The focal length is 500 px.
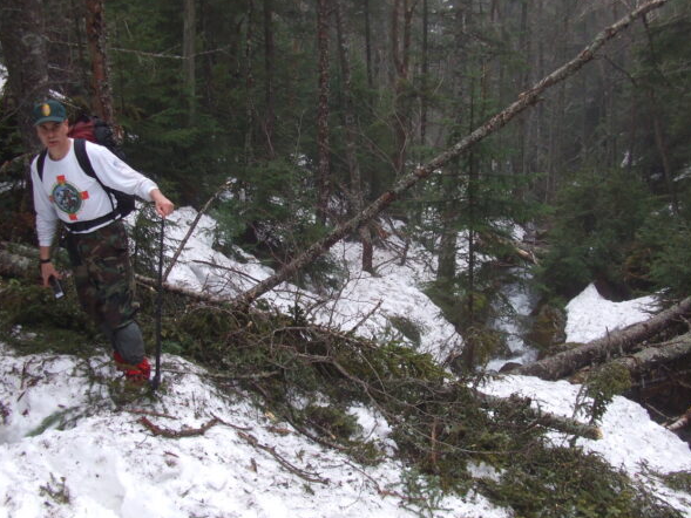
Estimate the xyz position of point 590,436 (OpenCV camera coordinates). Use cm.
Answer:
(218, 158, 455)

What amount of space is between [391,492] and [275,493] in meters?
0.83

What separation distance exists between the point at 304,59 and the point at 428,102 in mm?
4795

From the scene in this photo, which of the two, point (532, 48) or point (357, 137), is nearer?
point (357, 137)

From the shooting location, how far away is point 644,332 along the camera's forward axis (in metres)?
9.12

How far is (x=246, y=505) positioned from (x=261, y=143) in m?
13.1

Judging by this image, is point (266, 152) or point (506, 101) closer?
point (266, 152)

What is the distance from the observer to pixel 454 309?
8.78m

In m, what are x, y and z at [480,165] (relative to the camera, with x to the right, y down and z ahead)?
(2.17, -1.50, 8.06)

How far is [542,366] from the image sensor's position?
7.75 meters

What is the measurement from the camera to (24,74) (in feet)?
16.3

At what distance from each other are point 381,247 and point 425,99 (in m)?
5.00

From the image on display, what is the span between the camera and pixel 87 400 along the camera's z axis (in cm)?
338

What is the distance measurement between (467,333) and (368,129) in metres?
11.5

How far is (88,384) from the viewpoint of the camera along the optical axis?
348 centimetres

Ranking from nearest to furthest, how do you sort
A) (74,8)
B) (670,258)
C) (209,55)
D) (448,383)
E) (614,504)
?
(614,504)
(448,383)
(74,8)
(670,258)
(209,55)

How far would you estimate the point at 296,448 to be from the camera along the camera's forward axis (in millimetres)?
3708

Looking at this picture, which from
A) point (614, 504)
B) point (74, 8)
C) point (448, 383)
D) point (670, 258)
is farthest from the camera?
point (670, 258)

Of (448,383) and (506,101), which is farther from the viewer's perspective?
(506,101)

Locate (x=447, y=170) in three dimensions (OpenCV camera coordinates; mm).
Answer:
(1723, -1501, 8477)

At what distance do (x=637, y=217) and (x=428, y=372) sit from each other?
12889 millimetres

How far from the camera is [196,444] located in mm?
3274

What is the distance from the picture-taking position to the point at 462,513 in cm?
342
